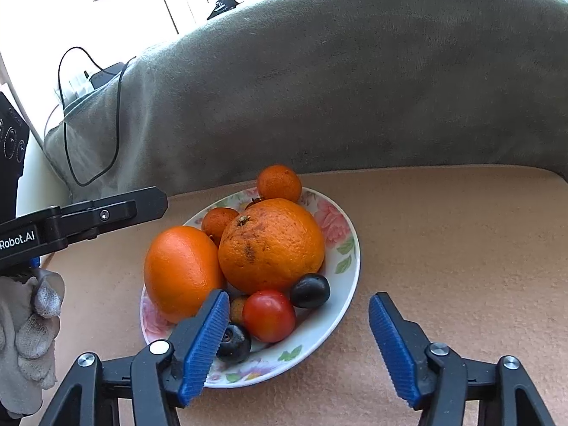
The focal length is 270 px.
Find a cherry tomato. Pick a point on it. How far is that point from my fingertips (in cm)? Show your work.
Where the fingertips would meet: at (298, 300), depth ~ 12.9 cm
Cherry tomato: at (270, 315), depth ~ 14.1 cm
Ahead = object depth - fingertip depth = 14.1 - 12.9 = 1.2 cm
Right of the fingertips ~ -1.6 cm
Down from the fingertips ~ 1.2 cm
Total distance = sqrt(ahead**2 + right**2 + down**2) = sqrt(1.2**2 + (-1.6)**2 + 1.2**2) = 2.3 cm
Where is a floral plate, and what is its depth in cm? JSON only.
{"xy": [345, 256], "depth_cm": 17.2}
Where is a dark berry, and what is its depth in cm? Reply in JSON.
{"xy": [234, 343], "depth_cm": 13.6}
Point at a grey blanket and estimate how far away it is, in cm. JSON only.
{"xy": [338, 83], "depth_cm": 18.7}
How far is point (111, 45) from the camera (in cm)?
61.0
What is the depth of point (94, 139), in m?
0.273
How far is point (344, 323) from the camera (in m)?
0.164
